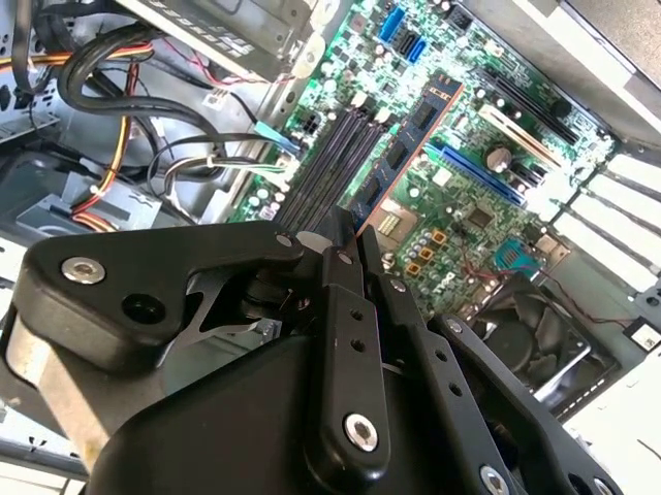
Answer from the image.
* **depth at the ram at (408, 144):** 14.8 cm
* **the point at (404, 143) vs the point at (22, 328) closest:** The point at (22, 328)
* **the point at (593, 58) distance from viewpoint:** 15.8 cm
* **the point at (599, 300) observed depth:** 29.0 cm
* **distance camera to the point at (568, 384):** 26.6 cm
